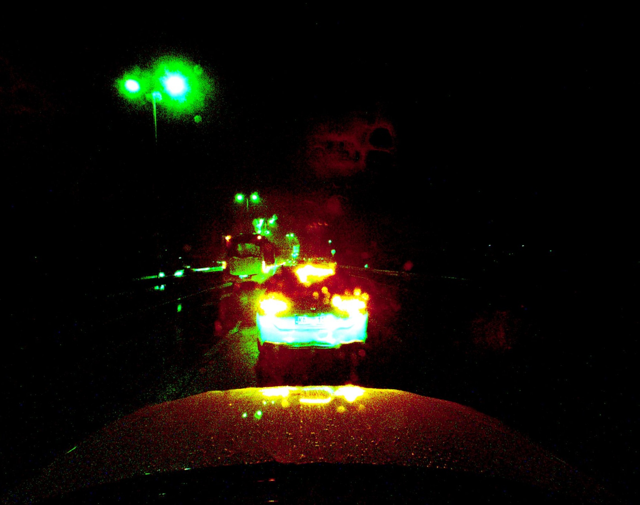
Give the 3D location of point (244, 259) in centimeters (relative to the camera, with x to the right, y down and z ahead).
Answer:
(-423, 41, 1858)

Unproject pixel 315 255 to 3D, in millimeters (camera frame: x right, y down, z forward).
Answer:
(-67, 36, 4887)

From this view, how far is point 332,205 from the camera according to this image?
4.97m

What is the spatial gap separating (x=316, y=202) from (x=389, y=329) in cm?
380

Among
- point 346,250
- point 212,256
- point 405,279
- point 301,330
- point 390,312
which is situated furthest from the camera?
point 346,250

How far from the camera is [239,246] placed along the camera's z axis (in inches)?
730

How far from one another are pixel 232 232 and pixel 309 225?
14.5 m

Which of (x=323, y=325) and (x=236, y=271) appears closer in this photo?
(x=323, y=325)

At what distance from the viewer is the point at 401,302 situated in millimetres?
12088

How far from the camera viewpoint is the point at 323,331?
15.4 feet

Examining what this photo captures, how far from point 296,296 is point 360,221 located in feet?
150

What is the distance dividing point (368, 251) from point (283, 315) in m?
44.4

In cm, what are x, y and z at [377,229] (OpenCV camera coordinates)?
(643, -257, 3852)

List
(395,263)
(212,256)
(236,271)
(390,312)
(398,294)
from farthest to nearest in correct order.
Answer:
(212,256), (395,263), (236,271), (398,294), (390,312)

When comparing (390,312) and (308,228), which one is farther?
(390,312)

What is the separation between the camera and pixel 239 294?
1854cm

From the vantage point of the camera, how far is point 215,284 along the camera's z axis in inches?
847

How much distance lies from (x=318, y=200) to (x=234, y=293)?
14977mm

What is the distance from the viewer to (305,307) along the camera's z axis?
15.6 feet

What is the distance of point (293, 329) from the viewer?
4721 millimetres

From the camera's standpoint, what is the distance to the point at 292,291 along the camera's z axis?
4.83 metres

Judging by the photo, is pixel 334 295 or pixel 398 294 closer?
pixel 334 295

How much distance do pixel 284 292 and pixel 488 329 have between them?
4933 millimetres
